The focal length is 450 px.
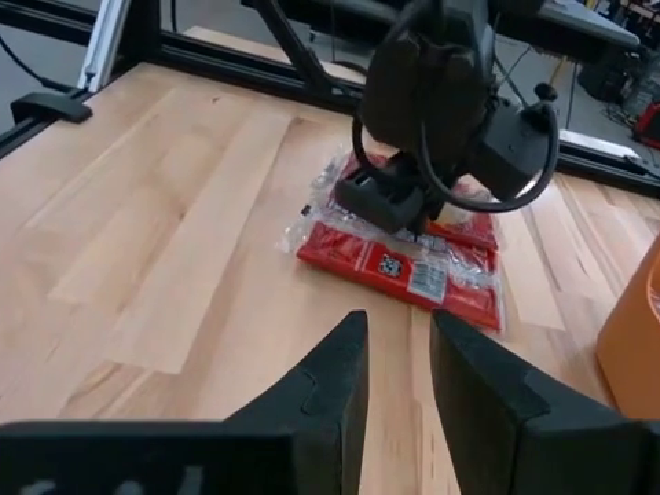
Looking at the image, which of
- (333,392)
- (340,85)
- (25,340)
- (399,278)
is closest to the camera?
(333,392)

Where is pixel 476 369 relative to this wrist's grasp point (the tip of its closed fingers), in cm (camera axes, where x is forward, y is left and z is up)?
(-3.4, -0.6, -0.2)

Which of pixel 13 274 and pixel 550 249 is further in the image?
pixel 550 249

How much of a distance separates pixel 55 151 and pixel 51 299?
0.164 m

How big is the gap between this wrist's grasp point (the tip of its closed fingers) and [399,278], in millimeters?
227

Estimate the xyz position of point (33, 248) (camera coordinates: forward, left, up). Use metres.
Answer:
(0.298, 0.189, 0.000)

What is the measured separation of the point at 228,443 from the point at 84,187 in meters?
0.370

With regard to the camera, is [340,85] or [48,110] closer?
[48,110]

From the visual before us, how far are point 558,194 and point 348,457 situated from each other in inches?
21.36

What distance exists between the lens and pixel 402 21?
0.210m

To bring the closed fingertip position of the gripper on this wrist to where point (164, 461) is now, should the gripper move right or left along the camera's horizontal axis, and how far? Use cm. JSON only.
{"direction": "left", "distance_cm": 3.2}

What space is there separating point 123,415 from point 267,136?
318 mm

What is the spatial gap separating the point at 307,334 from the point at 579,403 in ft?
0.773

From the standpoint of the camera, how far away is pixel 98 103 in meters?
0.447

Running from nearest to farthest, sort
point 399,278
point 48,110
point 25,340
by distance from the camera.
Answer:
point 25,340 → point 399,278 → point 48,110

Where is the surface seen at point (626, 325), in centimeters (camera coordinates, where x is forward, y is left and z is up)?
(28.9, -20.3, -5.3)

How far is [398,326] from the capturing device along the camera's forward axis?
309 millimetres

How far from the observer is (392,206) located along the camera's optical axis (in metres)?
0.294

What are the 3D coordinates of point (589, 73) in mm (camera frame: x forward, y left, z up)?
(3989, -2434, 1636)

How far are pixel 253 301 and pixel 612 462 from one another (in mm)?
271

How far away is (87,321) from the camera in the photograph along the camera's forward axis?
10.41 inches

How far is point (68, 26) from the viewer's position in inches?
20.99

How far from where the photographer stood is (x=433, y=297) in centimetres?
32.7

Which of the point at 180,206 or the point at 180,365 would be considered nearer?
the point at 180,365

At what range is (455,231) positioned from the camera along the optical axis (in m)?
0.391

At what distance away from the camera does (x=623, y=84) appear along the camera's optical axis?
3823 millimetres

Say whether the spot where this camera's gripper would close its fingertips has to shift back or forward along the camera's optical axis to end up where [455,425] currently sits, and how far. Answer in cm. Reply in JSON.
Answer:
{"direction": "back", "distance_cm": 2.2}
